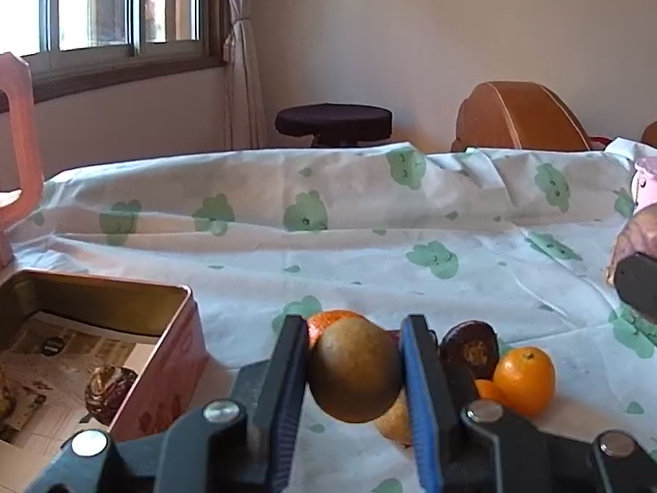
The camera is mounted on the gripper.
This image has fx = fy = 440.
| required jaw opening for the round brown-green fruit at pixel [355, 368] | 0.025 m |
| the dark wrinkled fruit at pixel [470, 347] camera distance | 0.235 m |
| nearest to cam (the round brown-green fruit at pixel [355, 368]|the open pink tin box at pixel [28, 301]) | The round brown-green fruit |
